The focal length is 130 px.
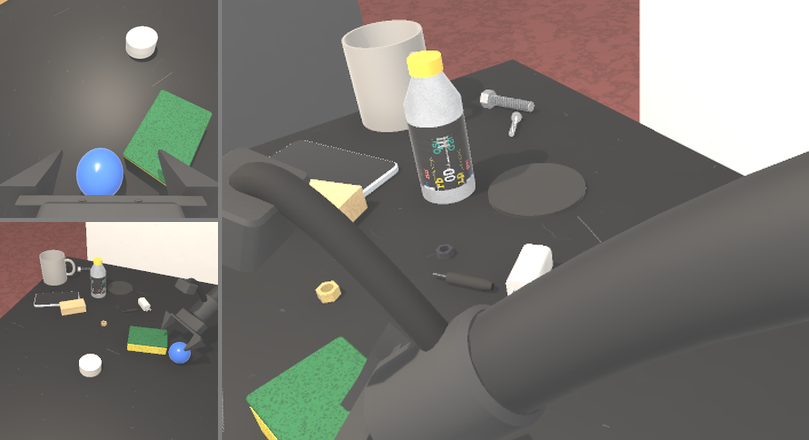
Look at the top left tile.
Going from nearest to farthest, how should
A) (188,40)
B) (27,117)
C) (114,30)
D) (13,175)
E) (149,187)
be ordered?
(149,187)
(13,175)
(27,117)
(188,40)
(114,30)

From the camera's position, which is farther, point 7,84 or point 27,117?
point 7,84

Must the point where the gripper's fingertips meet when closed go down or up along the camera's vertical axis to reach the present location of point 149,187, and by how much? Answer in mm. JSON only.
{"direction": "down", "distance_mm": 63}

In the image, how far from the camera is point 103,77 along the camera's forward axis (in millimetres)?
250

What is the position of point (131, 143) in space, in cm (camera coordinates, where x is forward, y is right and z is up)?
(16.6, 2.9, -4.4)

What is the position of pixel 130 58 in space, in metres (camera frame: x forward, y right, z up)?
(0.260, 0.043, 0.100)

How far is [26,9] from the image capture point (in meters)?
0.363

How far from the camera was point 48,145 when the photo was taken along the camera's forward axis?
0.210 meters

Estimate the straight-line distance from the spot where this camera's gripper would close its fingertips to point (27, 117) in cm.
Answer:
18.1

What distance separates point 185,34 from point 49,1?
36.7 cm

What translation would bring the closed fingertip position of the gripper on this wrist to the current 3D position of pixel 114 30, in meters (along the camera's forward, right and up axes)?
(0.167, 0.011, 0.217)

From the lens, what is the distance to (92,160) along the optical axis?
143mm

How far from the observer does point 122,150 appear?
0.642 ft

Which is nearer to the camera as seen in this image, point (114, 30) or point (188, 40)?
point (188, 40)

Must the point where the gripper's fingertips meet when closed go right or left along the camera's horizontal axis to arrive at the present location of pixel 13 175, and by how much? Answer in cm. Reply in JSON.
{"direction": "left", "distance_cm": 14.4}

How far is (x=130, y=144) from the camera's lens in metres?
0.165

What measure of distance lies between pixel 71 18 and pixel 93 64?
0.540 ft

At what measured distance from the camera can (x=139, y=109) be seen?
0.715 feet

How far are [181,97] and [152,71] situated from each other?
6.9 centimetres

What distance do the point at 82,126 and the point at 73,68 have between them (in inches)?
4.83

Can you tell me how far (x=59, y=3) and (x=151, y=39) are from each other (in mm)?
289

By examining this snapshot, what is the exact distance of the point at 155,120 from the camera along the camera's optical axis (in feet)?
0.572

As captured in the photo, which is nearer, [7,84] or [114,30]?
[7,84]

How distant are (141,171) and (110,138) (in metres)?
0.063

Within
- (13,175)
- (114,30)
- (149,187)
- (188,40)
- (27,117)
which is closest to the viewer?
(149,187)

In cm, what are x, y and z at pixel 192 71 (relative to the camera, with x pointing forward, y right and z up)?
(23.5, 14.8, 6.6)

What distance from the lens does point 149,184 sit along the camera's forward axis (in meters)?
0.176
